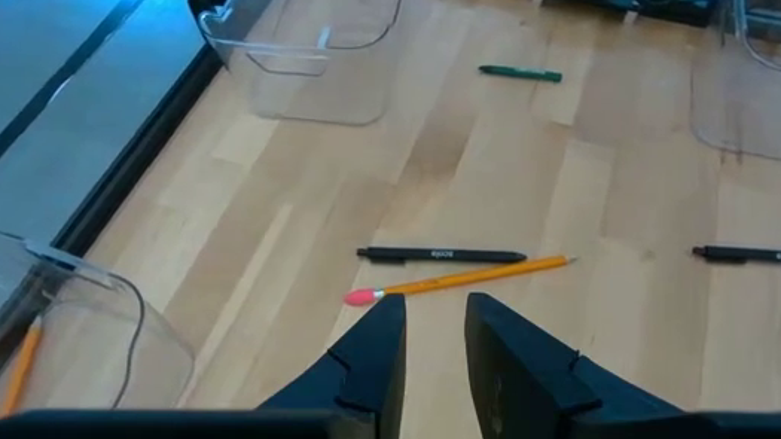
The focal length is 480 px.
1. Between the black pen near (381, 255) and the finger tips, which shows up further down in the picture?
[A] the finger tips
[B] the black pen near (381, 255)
A
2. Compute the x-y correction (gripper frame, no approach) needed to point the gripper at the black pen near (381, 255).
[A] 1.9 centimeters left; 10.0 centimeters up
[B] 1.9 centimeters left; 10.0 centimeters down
B
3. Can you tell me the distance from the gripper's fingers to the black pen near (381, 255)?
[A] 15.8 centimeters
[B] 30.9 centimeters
B
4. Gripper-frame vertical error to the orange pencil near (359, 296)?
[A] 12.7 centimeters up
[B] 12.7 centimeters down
B
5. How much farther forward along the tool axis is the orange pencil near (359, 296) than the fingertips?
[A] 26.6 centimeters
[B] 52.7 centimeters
A
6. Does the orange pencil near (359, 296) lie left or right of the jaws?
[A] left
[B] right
A
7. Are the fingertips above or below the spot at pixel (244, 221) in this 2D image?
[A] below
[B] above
A
